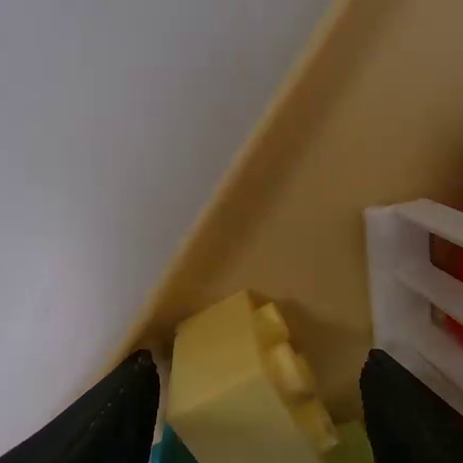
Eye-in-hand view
**Question:** From the jaws, how far left or right is the yellow block at (x=247, y=413) (millimetres)? No need to be exact. Format: JSON Positive means right.
**Answer:** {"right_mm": -2}

